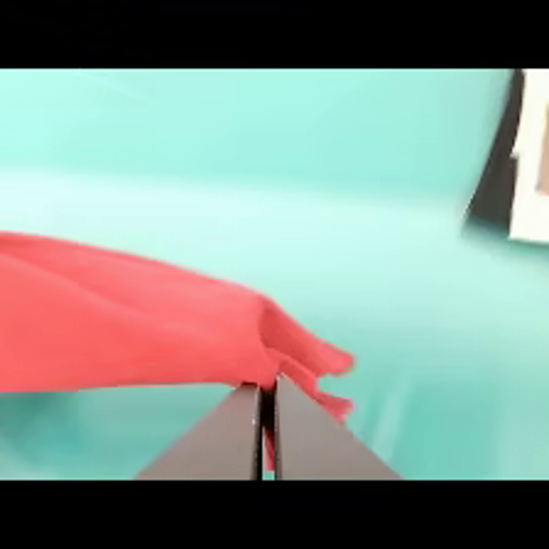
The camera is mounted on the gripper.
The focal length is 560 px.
Seen from the camera, point (359, 454) lies at a depth of 0.117 m.
